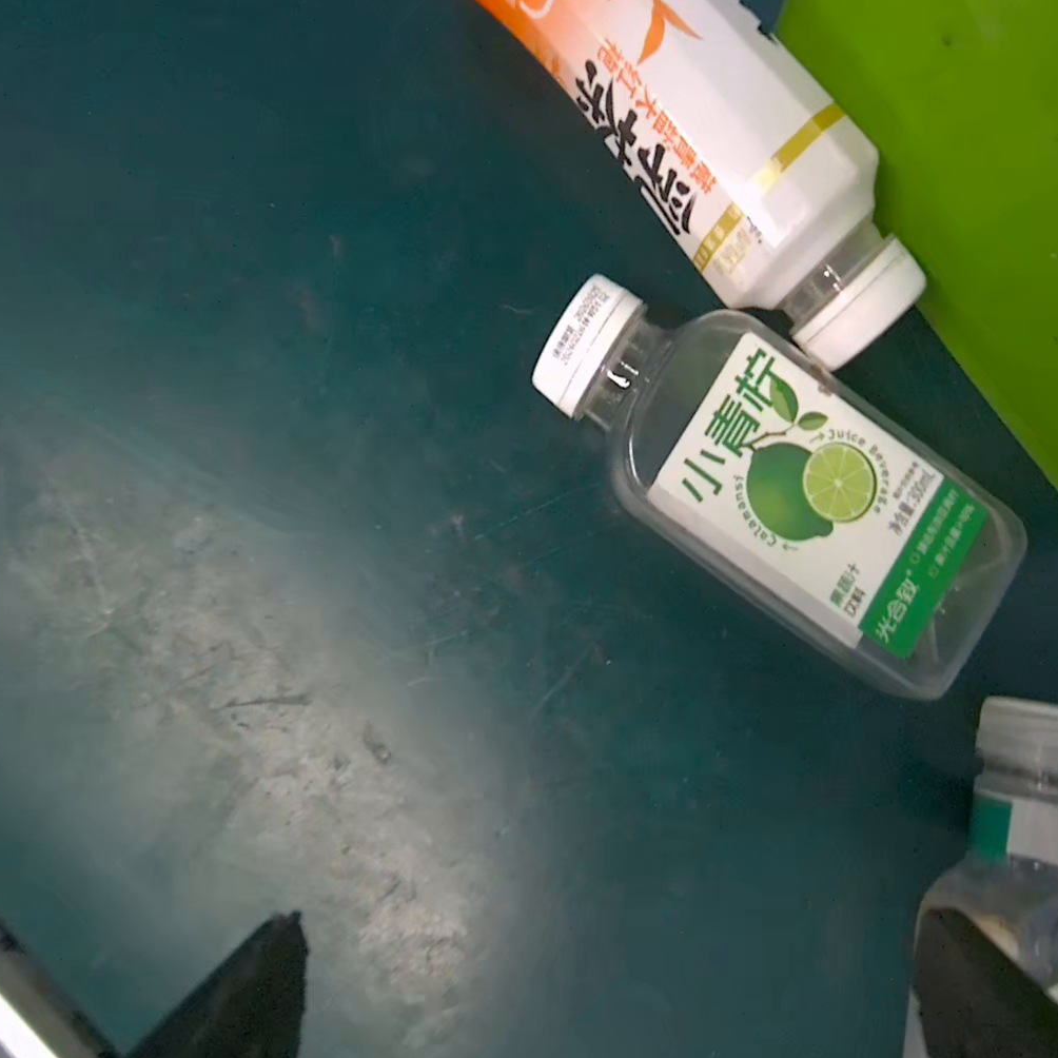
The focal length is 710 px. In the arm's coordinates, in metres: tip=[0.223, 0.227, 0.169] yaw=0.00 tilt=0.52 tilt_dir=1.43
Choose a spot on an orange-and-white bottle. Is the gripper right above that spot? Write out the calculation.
Orange-and-white bottle: at (723, 130)
Where the gripper would land: (555, 724)
Offset right in the picture: about 0.045 m
Offset up in the picture: about 0.165 m
Picture right, in the arm's axes = (cos(yaw), sin(yaw)) = (cos(0.00), sin(0.00)) = (1.000, 0.000)
Picture up, in the arm's axes = (-sin(yaw), cos(yaw)) = (0.000, 1.000)
Move = offset right * picture right + offset up * picture up = 0.045 * (1.000, 0.000) + 0.165 * (0.000, 1.000) = (0.045, 0.165) m
Target = tip + move = (0.223, 0.227) + (0.045, 0.165) = (0.268, 0.392) m
Length of the move = sqrt(0.045^2 + 0.165^2) = 0.171 m
Lined up (within 0.02 m)? 0.171 >= 0.02, so no
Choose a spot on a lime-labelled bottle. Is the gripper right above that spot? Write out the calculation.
Lime-labelled bottle: at (758, 463)
Where the gripper would land: (555, 724)
Offset right in the picture: about 0.058 m
Offset up in the picture: about 0.079 m
Picture right, in the arm's axes = (cos(yaw), sin(yaw)) = (cos(0.00), sin(0.00)) = (1.000, 0.000)
Picture up, in the arm's axes = (-sin(yaw), cos(yaw)) = (0.000, 1.000)
Move = offset right * picture right + offset up * picture up = 0.058 * (1.000, 0.000) + 0.079 * (0.000, 1.000) = (0.058, 0.079) m
Target = tip + move = (0.223, 0.227) + (0.058, 0.079) = (0.281, 0.306) m
Length of the move = sqrt(0.058^2 + 0.079^2) = 0.098 m
Lined up (within 0.02 m)? 0.098 >= 0.02, so no
